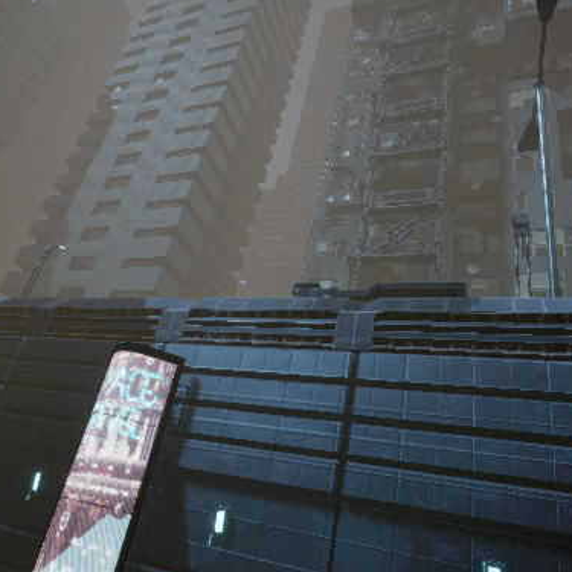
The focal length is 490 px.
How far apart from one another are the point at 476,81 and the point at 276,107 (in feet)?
91.5

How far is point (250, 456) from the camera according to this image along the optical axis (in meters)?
12.2

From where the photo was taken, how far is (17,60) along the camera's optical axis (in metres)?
60.9

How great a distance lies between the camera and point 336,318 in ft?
46.4

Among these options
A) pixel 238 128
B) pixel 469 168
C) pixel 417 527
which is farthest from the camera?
pixel 238 128

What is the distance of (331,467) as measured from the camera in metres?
11.4

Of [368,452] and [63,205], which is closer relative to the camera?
[368,452]

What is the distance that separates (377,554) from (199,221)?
36312mm

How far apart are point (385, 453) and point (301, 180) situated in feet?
237

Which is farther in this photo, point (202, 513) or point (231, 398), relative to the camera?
point (231, 398)

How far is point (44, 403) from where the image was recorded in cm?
1513

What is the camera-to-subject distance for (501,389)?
37.1 feet

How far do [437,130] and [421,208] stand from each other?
7541 millimetres

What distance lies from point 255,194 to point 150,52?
2104 centimetres

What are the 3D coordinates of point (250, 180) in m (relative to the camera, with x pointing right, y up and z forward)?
(-3.94, 11.20, 52.73)

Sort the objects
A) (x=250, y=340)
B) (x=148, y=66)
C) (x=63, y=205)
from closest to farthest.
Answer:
1. (x=250, y=340)
2. (x=63, y=205)
3. (x=148, y=66)

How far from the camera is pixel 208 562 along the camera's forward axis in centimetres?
1128

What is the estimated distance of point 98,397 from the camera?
553 inches

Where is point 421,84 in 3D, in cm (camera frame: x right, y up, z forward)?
(964, 1445, 3667)

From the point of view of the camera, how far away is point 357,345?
13.3 metres

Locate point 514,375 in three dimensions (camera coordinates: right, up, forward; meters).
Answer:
(5.12, -2.06, 11.35)

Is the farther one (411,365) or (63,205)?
(63,205)

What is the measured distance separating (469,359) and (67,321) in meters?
13.8
